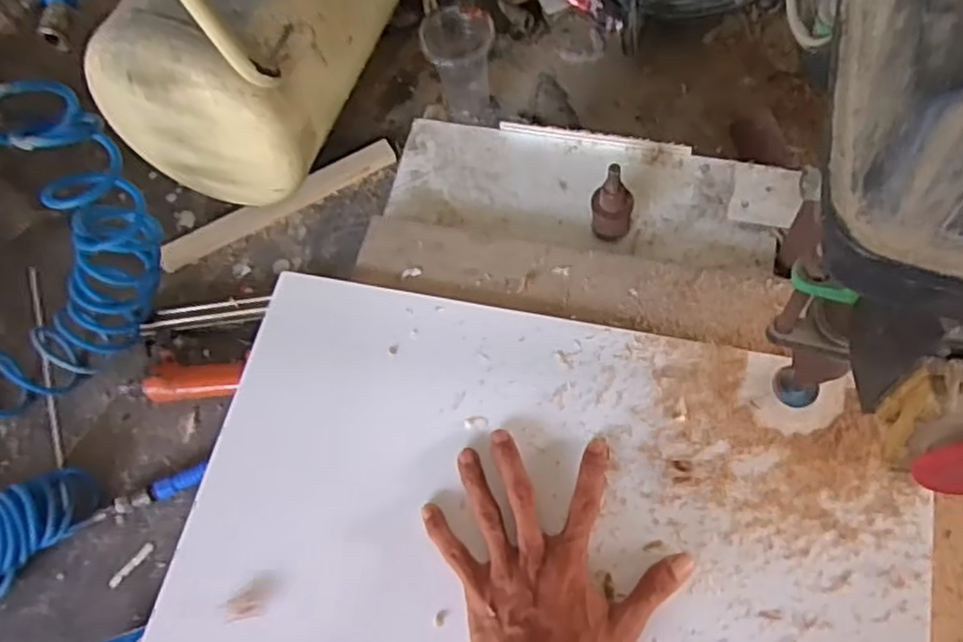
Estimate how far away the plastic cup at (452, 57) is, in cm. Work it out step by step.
Endpoints: (458, 4), (458, 123)
Real size: about 15.1 cm
Apparent size = 123 - 4 = 119 px
Focal length: about 710 px
Depth = focal length * real size / apparent size = 710 * 15.1 / 119 = 90.1 cm
